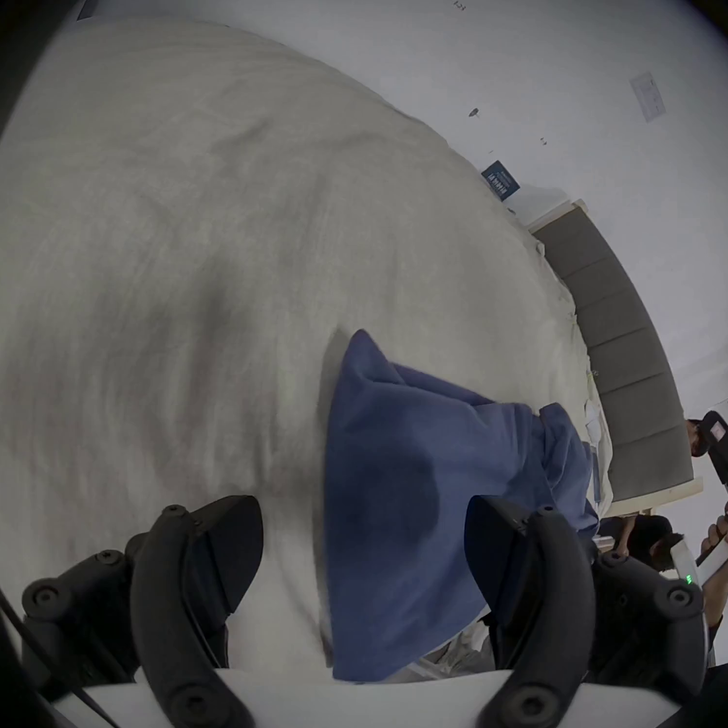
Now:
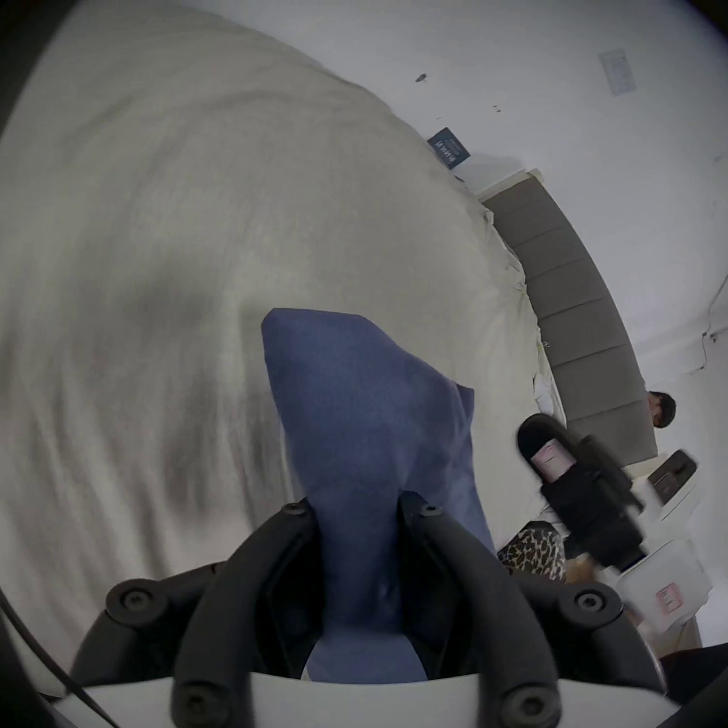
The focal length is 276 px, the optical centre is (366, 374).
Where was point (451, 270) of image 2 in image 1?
[521, 303]
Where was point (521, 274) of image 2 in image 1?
[571, 305]
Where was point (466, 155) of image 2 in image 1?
[516, 187]
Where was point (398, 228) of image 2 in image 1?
[484, 266]
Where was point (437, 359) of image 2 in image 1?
[520, 383]
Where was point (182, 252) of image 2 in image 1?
[359, 277]
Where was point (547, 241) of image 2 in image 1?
[594, 272]
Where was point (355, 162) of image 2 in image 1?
[445, 204]
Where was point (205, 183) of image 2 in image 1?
[359, 217]
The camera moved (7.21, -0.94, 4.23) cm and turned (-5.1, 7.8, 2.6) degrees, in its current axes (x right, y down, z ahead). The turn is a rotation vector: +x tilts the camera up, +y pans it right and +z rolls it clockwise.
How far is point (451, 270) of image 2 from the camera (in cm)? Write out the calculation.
Match in image 1: (521, 303)
Lens distortion: too large to triangulate
Depth by eye: about 39.7 cm
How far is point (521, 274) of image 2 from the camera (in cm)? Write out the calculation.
Match in image 1: (571, 305)
Lens distortion: too large to triangulate
Depth by eye: about 76.4 cm
